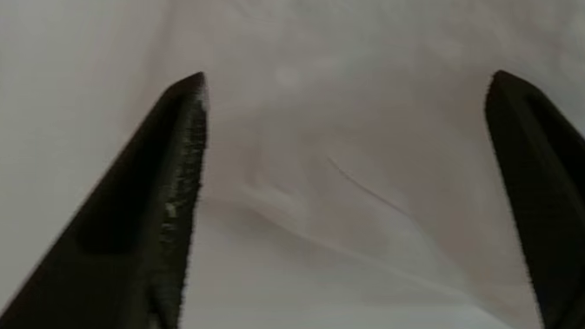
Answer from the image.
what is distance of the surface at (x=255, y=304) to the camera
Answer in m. Close to 0.175 m.
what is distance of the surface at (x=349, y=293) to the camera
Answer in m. Close to 0.176 m.
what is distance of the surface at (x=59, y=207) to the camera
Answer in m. Close to 0.184 m.
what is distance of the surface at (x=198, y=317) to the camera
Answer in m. Close to 0.175 m.
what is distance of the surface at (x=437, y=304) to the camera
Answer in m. Close to 0.176 m.
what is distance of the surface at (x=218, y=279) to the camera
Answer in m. Close to 0.177 m.
